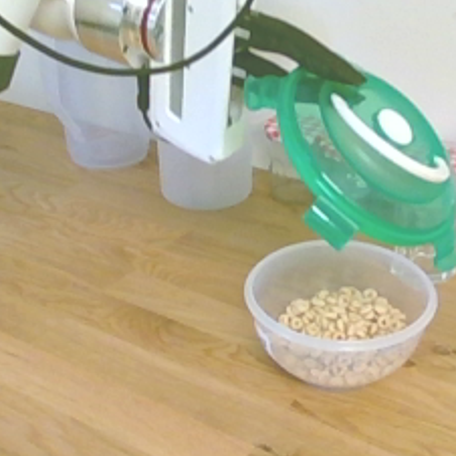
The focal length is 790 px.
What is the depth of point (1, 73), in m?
0.564
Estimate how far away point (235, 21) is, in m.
0.569
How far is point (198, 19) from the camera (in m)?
0.575
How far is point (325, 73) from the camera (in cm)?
55.1
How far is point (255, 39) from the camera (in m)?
0.567
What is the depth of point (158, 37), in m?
0.600
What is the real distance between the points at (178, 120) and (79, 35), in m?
0.100
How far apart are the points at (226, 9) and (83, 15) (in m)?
0.117
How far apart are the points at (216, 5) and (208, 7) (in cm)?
0.8
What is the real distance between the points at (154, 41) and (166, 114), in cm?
6.5
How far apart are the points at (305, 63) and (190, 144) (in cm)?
13.3
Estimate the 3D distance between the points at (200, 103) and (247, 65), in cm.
5.4
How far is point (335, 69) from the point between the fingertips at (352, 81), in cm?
1.7
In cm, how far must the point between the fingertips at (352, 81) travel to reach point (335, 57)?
2.1
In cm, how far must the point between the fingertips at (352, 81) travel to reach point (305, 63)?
3.5
